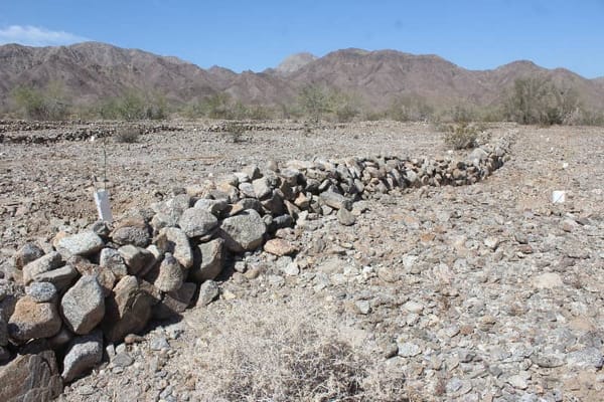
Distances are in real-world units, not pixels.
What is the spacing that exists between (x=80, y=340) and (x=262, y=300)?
1.35 meters

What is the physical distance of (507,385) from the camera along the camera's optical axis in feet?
9.00

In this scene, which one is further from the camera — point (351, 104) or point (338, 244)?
point (351, 104)

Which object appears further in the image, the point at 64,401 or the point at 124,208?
the point at 124,208

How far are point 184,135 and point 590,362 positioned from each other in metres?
13.2

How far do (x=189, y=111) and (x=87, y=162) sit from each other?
20.2 meters

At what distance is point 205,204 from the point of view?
4254mm

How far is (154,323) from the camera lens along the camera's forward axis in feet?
11.4

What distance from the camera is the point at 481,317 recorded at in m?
3.38

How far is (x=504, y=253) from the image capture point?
4340 mm

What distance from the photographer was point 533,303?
3523 millimetres

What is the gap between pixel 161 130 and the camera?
16047 millimetres

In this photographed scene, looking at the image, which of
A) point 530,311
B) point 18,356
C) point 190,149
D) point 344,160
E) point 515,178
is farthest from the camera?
point 190,149

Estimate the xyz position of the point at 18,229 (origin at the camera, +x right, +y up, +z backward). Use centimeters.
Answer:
(-284, -29, -478)

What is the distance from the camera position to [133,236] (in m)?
3.63

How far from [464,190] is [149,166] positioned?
5253 millimetres

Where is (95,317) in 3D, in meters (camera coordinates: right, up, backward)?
(-1.30, -0.73, -3.01)

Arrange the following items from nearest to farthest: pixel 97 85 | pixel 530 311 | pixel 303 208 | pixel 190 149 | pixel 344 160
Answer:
pixel 530 311, pixel 303 208, pixel 344 160, pixel 190 149, pixel 97 85

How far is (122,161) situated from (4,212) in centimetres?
403

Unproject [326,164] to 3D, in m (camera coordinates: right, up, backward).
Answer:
(0.31, 0.46, -6.04)

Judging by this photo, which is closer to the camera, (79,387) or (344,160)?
(79,387)

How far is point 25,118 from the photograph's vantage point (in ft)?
71.0

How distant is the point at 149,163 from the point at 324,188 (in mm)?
4391
